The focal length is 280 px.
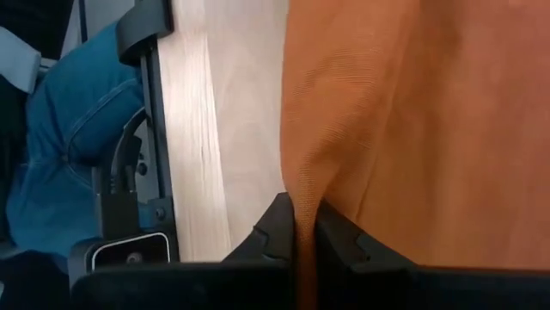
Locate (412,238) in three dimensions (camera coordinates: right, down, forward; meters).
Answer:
(0.054, 0.033, 0.111)

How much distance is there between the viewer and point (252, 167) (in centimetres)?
15.2

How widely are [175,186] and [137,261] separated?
0.05 metres

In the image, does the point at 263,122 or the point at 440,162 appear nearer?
the point at 440,162

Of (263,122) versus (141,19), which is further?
(141,19)

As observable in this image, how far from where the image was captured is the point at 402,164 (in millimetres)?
113

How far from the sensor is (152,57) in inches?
7.49

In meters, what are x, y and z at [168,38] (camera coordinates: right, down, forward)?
(-0.070, -0.077, 0.182)

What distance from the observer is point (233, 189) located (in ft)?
0.52

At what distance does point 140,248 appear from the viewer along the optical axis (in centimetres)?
15.9

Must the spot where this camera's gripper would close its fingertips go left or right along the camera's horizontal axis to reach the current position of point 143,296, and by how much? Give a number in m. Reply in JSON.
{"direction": "left", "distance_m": 0.028}

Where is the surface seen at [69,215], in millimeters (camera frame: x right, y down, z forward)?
(-453, 130, 610)

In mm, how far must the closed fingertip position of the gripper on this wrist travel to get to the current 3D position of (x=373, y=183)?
30

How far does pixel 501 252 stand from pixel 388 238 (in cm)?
3.9

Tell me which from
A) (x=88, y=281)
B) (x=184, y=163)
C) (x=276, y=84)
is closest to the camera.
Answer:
(x=88, y=281)

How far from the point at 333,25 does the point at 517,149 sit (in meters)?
0.08

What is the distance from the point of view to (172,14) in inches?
7.08

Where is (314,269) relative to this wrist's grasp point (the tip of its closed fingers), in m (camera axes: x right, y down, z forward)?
(0.001, 0.016, -0.023)

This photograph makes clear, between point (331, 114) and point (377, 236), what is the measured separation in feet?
0.17

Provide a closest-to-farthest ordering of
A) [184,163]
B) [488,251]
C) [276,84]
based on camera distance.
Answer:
[488,251], [276,84], [184,163]

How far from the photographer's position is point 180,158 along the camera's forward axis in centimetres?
17.9

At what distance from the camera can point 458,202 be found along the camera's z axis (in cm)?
10.7

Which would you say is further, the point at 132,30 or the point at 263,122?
the point at 132,30

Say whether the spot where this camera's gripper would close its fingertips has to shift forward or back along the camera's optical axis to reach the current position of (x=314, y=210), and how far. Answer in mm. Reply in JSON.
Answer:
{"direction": "back", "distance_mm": 21}

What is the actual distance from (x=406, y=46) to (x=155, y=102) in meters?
0.15

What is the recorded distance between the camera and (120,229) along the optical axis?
160 mm

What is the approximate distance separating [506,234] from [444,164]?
32mm
